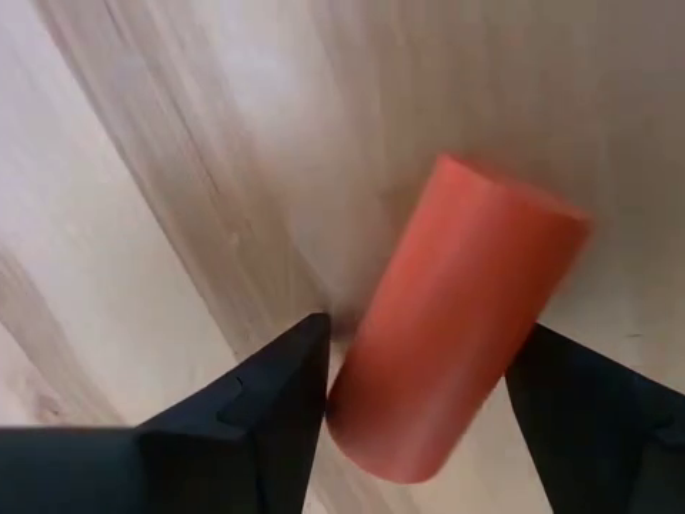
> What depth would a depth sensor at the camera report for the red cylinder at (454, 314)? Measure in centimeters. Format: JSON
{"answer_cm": 7.5}
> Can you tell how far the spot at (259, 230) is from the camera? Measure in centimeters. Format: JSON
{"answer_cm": 9.9}
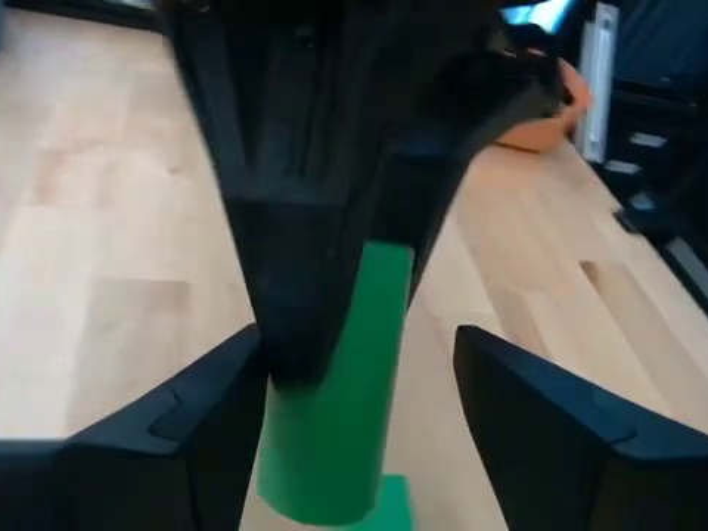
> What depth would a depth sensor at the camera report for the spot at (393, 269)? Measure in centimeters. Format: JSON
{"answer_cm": 10.1}
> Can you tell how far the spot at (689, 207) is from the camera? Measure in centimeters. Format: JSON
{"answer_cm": 210.0}
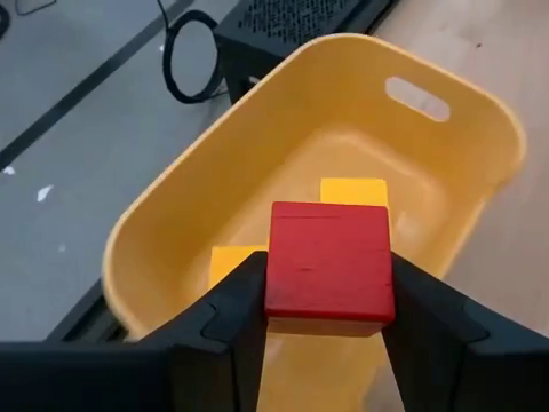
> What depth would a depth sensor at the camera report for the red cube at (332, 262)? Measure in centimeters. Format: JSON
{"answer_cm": 9.3}
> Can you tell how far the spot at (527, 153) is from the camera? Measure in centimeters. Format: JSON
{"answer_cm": 19.8}
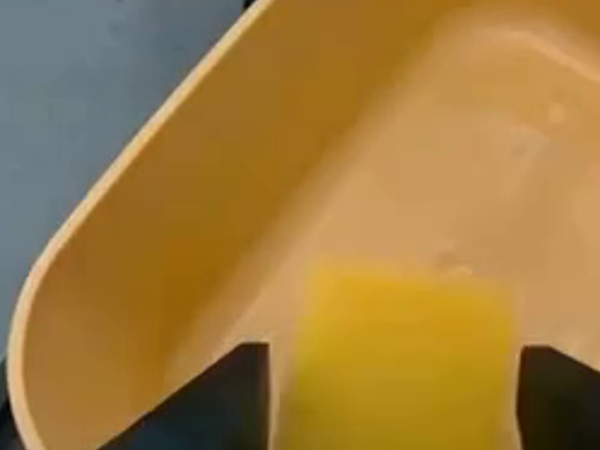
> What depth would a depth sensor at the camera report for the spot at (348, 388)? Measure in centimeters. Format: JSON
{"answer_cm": 11.9}
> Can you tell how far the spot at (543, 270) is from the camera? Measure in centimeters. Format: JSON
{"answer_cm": 16.8}
